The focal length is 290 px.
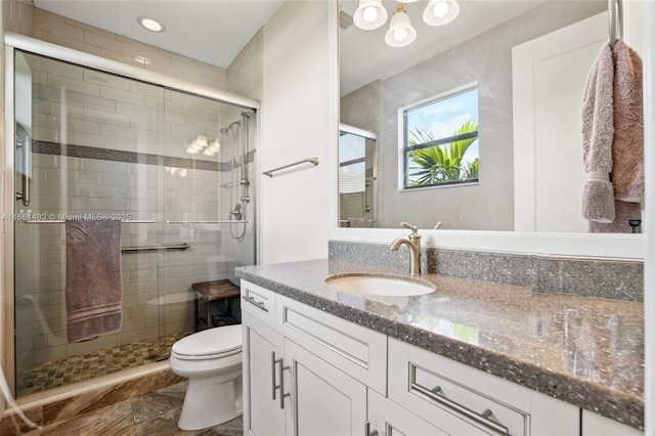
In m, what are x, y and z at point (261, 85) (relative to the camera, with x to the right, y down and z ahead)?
(-0.53, -1.05, 2.33)

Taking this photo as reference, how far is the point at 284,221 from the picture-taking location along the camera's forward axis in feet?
6.61

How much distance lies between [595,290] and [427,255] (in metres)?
0.49

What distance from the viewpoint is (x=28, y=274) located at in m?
1.69

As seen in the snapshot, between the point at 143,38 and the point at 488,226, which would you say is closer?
the point at 488,226

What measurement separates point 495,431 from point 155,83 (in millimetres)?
2492

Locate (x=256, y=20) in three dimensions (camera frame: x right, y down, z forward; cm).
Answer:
(-53, -148, 219)

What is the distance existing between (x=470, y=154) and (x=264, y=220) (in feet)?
5.26

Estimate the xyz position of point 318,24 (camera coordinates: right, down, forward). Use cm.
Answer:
(-5, -112, 169)

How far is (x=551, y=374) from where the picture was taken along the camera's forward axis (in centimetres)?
41

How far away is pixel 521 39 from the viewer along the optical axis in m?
0.94

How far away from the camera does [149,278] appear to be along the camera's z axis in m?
2.23

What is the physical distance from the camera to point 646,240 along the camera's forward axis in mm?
310

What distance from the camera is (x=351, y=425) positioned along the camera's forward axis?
73 cm

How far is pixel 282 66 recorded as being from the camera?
2023 millimetres

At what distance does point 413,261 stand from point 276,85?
1.66 meters

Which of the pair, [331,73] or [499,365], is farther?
[331,73]

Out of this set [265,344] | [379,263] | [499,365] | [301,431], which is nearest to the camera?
[499,365]

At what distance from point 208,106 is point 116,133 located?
0.69 m

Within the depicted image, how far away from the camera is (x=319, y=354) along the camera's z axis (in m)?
0.83

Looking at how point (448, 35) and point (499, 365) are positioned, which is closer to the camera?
point (499, 365)

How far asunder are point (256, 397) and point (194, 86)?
2.06m

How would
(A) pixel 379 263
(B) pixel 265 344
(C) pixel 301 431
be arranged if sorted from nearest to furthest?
1. (C) pixel 301 431
2. (B) pixel 265 344
3. (A) pixel 379 263
